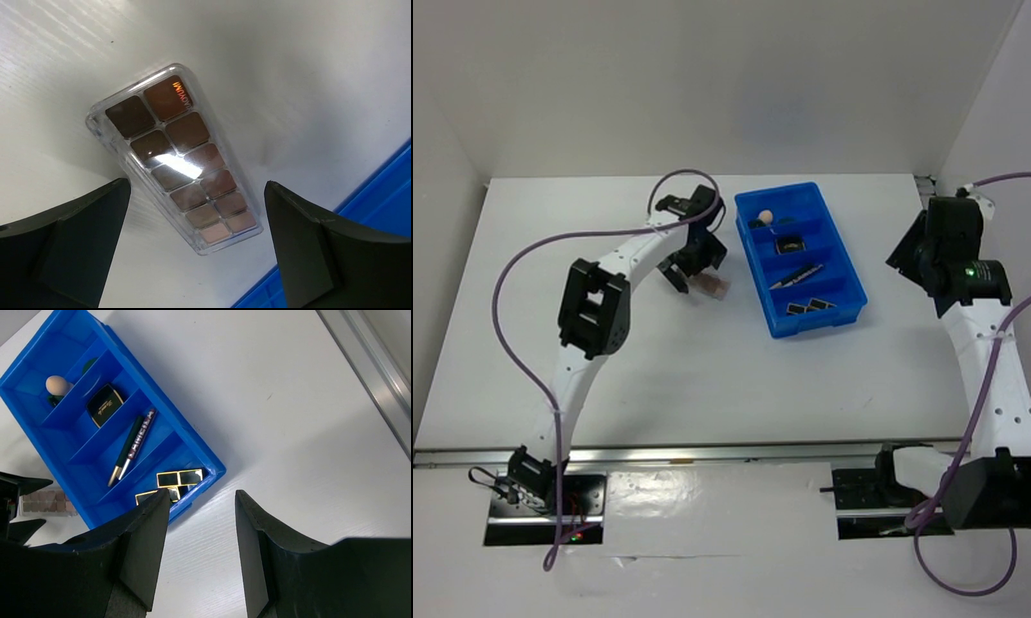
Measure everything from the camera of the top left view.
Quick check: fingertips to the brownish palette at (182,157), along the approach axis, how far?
0.7 centimeters
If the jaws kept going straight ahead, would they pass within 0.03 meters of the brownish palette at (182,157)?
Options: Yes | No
Yes
